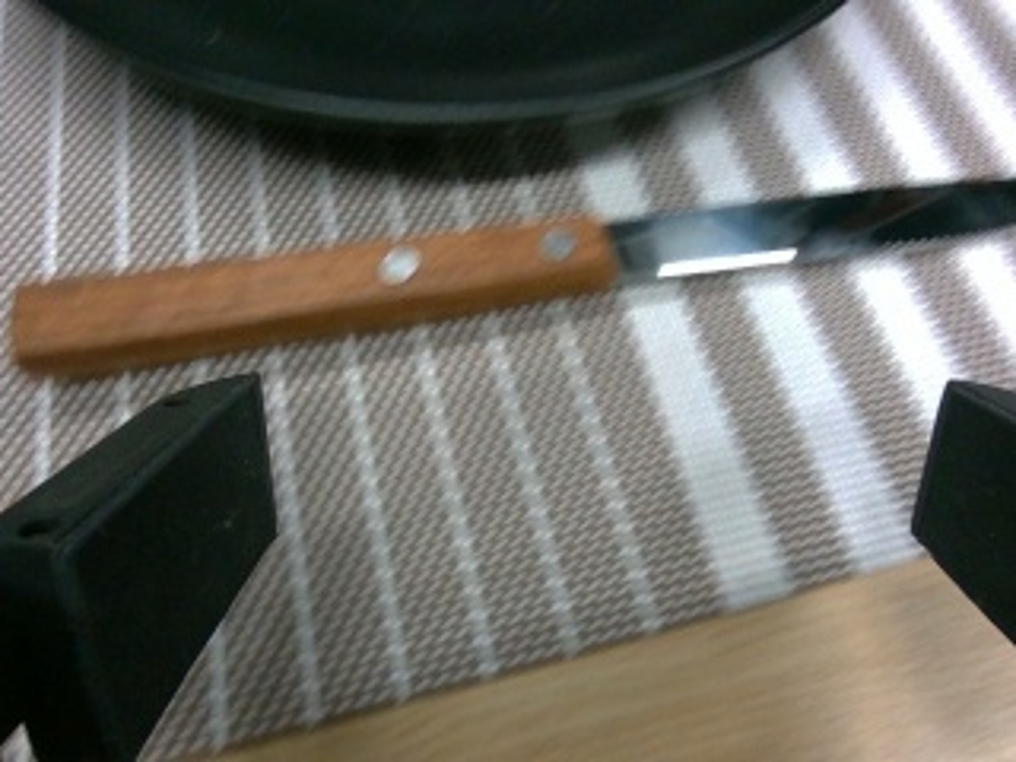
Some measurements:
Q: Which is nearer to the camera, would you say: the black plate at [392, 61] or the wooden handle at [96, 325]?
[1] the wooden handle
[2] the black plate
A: [1]
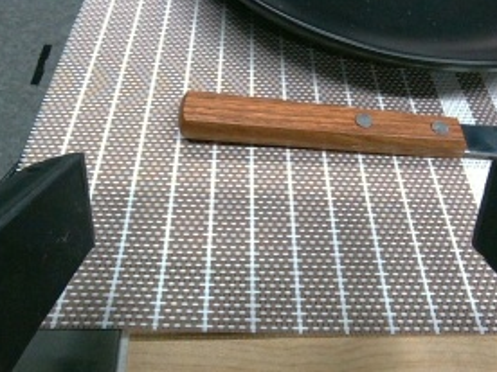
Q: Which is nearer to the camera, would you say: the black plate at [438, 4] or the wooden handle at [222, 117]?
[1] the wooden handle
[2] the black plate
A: [1]
